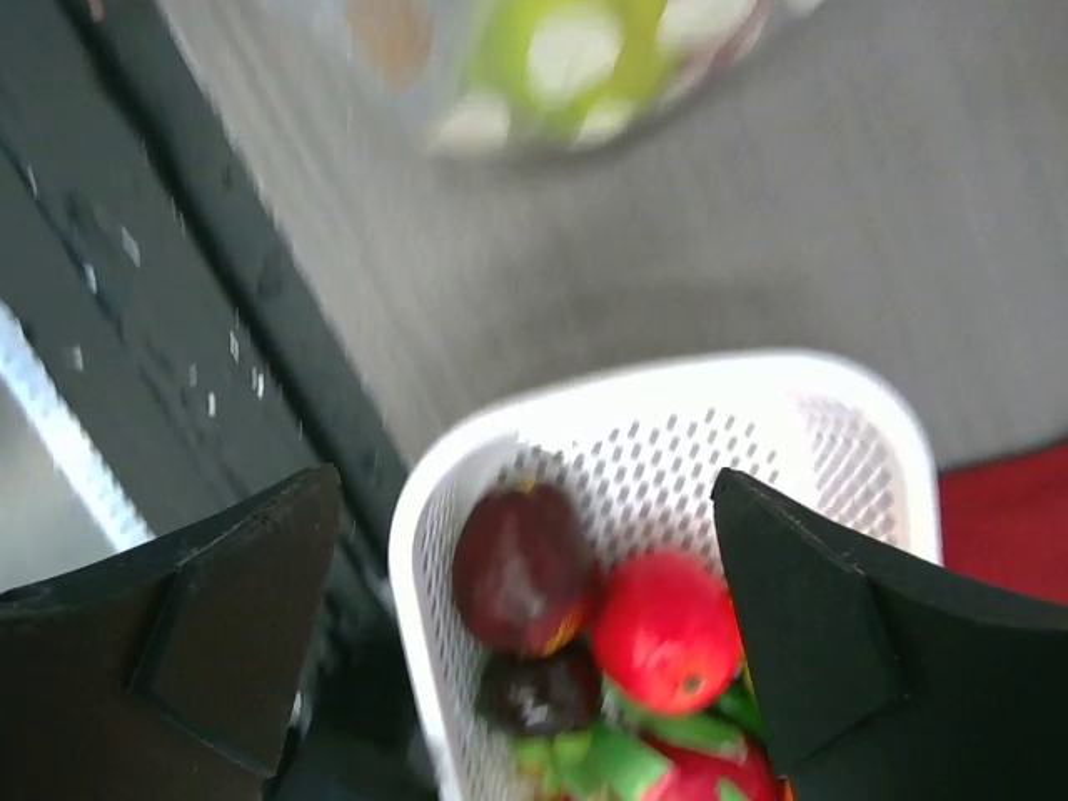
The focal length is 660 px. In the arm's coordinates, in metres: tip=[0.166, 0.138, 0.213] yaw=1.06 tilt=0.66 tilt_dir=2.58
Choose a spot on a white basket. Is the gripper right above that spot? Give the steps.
White basket: at (639, 438)
Going straight down, the gripper lands at: (516, 352)
Error right in the picture ~ 0.068 m
Error up in the picture ~ -0.046 m
Picture right, in the arm's axes = (cos(yaw), sin(yaw)) = (cos(1.06), sin(1.06)) = (0.489, 0.872)
Picture up, in the arm's axes = (-sin(yaw), cos(yaw)) = (-0.872, 0.489)
Move = error right * picture right + error up * picture up = 0.068 * (0.489, 0.872) + (-0.046) * (-0.872, 0.489) = (0.073, 0.037) m
Target = tip + move = (0.166, 0.138) + (0.073, 0.037) = (0.239, 0.175) m
Length of the move = sqrt(0.073**2 + 0.037**2) = 0.082 m
Lined up (within 0.02 m)? 0.082 >= 0.02, so no
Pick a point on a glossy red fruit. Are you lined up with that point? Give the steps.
Glossy red fruit: at (664, 641)
Going straight down, the gripper lands at: (516, 352)
Error right in the picture ~ 0.070 m
Error up in the picture ~ -0.127 m
Picture right, in the arm's axes = (cos(yaw), sin(yaw)) = (cos(1.06), sin(1.06)) = (0.489, 0.872)
Picture up, in the arm's axes = (-sin(yaw), cos(yaw)) = (-0.872, 0.489)
Move = error right * picture right + error up * picture up = 0.070 * (0.489, 0.872) + (-0.127) * (-0.872, 0.489) = (0.145, -0.001) m
Target = tip + move = (0.166, 0.138) + (0.145, -0.001) = (0.311, 0.137) m
Length of the move = sqrt(0.145**2 + (-0.001)**2) = 0.145 m
Lined up (within 0.02 m)? 0.145 >= 0.02, so no
